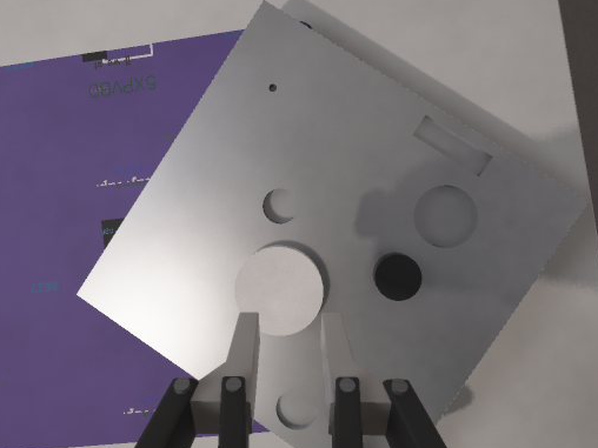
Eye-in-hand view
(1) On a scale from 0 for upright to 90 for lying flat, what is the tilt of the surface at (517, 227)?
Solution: 90°.
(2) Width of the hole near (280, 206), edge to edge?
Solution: 2 cm.
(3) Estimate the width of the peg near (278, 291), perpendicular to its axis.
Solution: 5 cm.
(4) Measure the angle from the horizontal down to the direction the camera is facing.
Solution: 85°.
